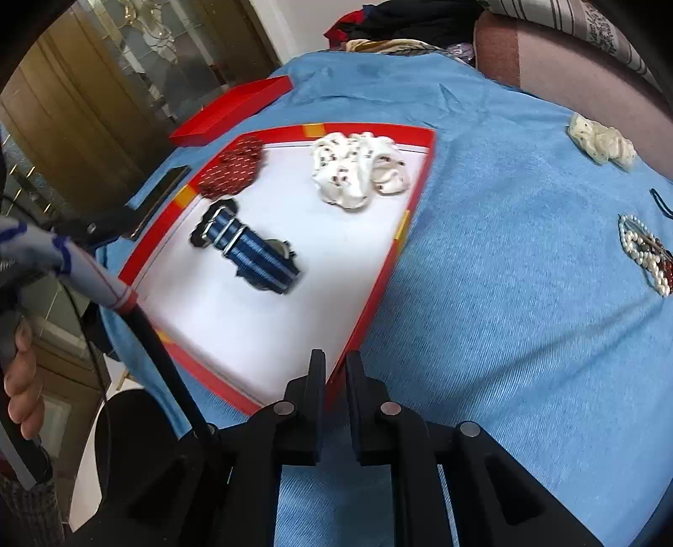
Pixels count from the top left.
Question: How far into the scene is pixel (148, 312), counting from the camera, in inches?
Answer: 8.3 inches

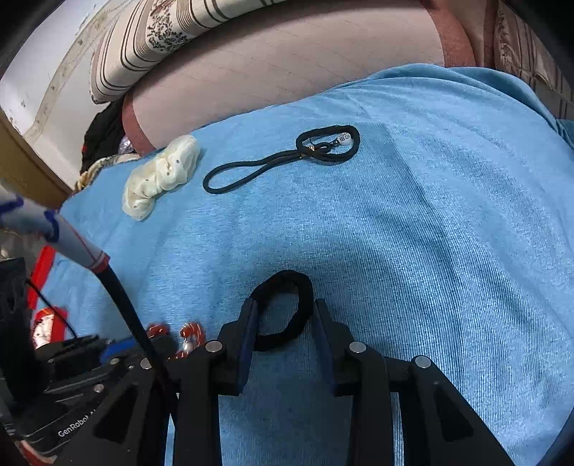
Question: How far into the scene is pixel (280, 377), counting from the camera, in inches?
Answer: 4.2 inches

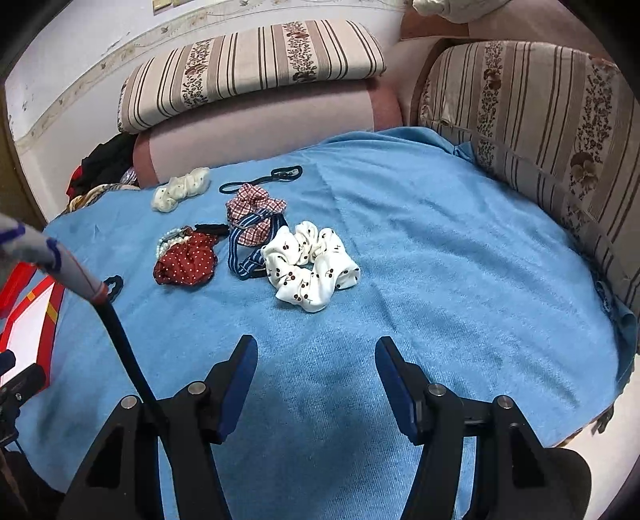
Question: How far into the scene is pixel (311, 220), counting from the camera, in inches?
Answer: 12.4 inches

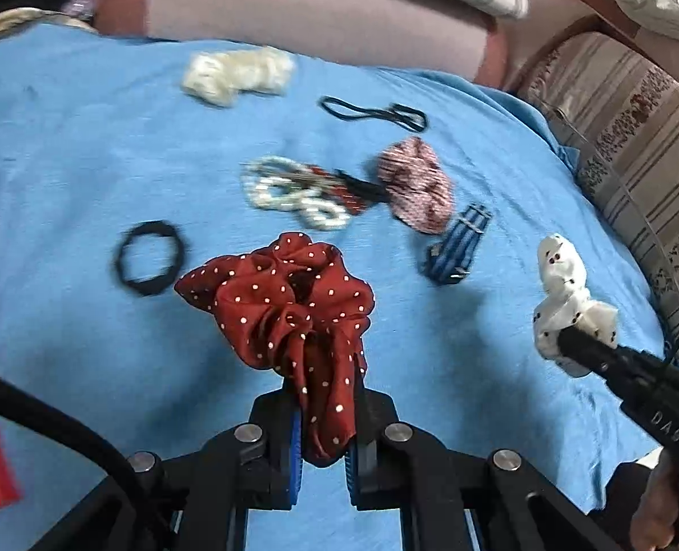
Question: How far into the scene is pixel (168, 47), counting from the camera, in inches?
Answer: 14.7 inches

